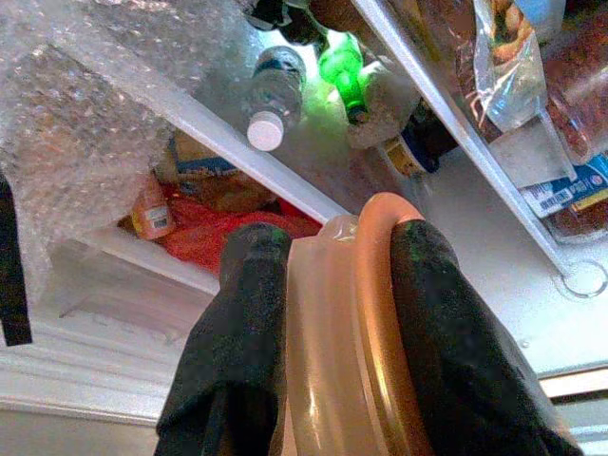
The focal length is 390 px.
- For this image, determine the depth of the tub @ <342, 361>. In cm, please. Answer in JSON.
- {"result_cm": 7}
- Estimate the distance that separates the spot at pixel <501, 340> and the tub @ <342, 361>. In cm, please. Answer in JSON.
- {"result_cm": 3}
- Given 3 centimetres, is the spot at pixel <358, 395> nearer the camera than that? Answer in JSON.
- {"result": false}
